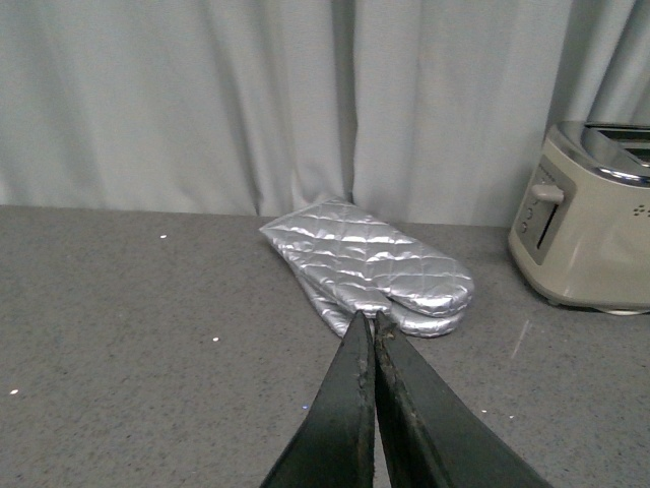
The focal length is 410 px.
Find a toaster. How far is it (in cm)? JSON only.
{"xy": [579, 238], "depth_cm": 43.4}
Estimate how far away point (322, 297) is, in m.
0.476
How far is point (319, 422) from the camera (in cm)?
6.4
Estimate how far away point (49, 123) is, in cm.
57.9
